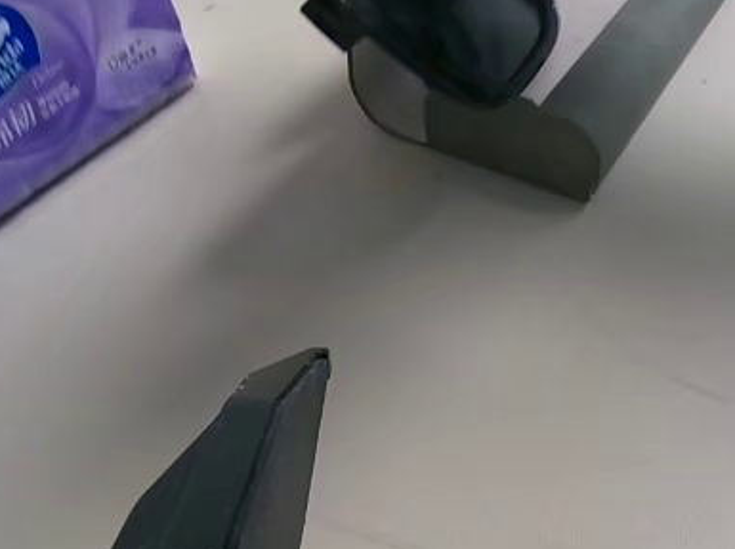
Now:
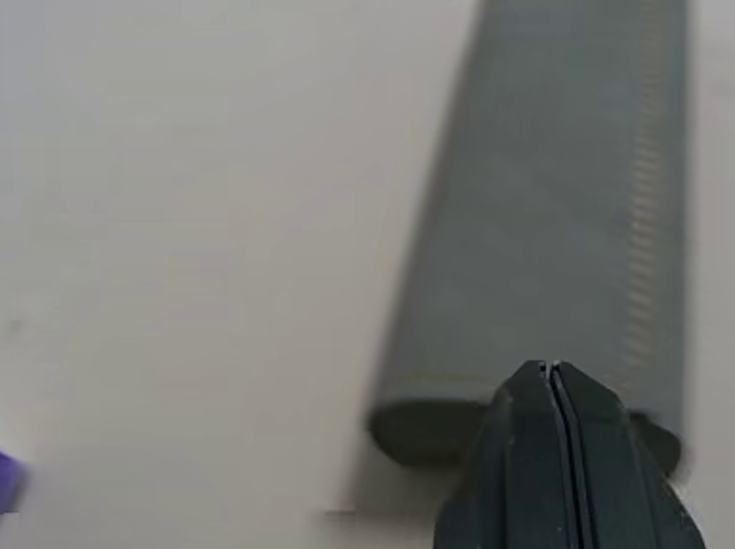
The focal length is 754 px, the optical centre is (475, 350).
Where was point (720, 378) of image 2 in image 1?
[655, 179]
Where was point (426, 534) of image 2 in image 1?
[430, 188]
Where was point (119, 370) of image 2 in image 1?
[276, 51]
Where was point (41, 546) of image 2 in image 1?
[192, 119]
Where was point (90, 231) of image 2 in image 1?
out of view
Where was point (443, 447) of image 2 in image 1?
[463, 134]
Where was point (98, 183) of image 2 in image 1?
out of view
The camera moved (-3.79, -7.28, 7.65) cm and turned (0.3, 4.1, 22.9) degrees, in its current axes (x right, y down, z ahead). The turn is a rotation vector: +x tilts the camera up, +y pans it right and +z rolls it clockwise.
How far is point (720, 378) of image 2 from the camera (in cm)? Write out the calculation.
In image 1: (655, 179)
Lens distortion: small
Without the rotation = (655, 179) rotated by (-0.3, -4.1, -22.9) degrees = (522, 140)
Shift in y = 140 - 378 = -238 px
Pixels from centre = 140 - 350 = -210 px
Depth = (focal length × move down - pixels from centre × move ahead) / shift = (754 × (-7.28) - (-210) × 7.65) / (-238) = (-5489.12 - (-1606.5)) / (-238) = -3882.62 / (-238) = 16.3 cm
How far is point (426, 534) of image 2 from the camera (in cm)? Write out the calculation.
In image 1: (430, 188)
Lens distortion: small
Without the rotation = (430, 188) rotated by (-0.3, -4.1, -22.9) degrees = (318, 232)
Shift in y = 232 - 534 = -302 px
Pixels from centre = 232 - 350 = -118 px
Depth = (focal length × move down - pixels from centre × move ahead) / shift = (754 × (-7.28) - (-118) × 7.65) / (-302) = (-5489.12 - (-902.7)) / (-302) = -4586.42 / (-302) = 15.2 cm
